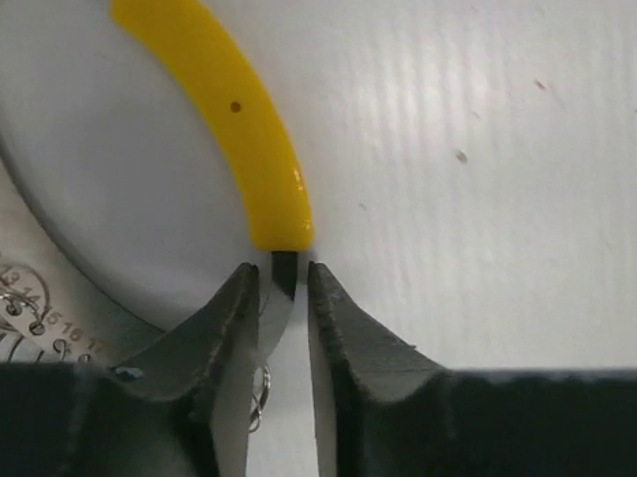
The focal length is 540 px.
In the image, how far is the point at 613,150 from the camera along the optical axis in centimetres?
14.8

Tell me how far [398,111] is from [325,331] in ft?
0.224

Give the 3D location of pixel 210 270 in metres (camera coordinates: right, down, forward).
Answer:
(-0.030, 0.009, 0.149)

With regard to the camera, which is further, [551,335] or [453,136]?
[551,335]

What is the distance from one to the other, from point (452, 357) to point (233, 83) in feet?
0.339

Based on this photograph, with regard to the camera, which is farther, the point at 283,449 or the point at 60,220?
the point at 283,449

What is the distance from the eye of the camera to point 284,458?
0.175 meters

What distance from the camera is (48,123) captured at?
131 millimetres

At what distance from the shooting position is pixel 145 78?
0.425 feet

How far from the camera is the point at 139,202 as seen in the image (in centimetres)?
14.1

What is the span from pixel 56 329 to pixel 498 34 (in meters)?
0.144

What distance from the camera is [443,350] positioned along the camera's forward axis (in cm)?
16.5

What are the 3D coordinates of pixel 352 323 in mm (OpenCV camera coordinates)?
(6, 15, 99)

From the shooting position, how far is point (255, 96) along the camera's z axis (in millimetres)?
129

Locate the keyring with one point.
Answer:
[210, 94]

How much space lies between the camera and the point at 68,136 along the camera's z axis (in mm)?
133

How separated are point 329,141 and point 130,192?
0.055 metres
